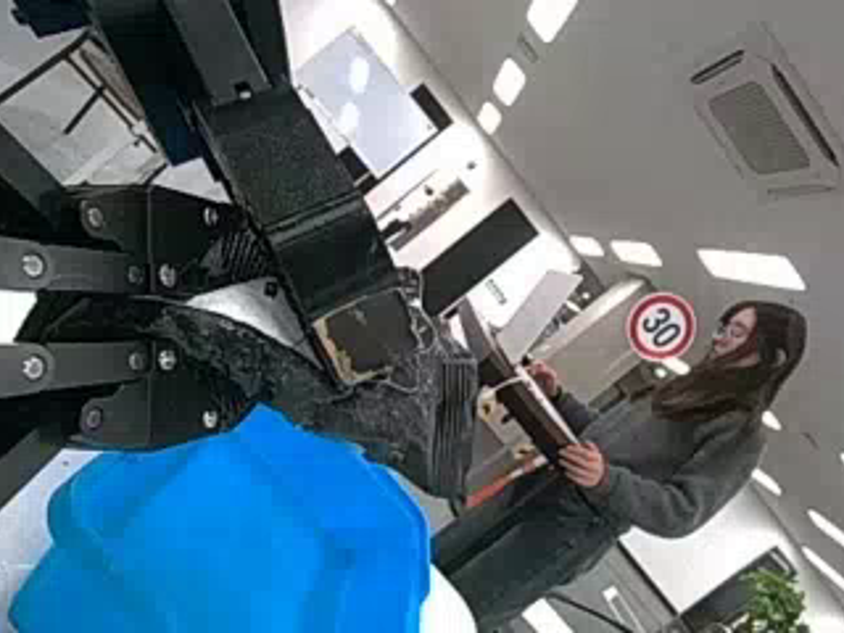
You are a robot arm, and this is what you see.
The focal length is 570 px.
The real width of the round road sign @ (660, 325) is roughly 1.4 ft.
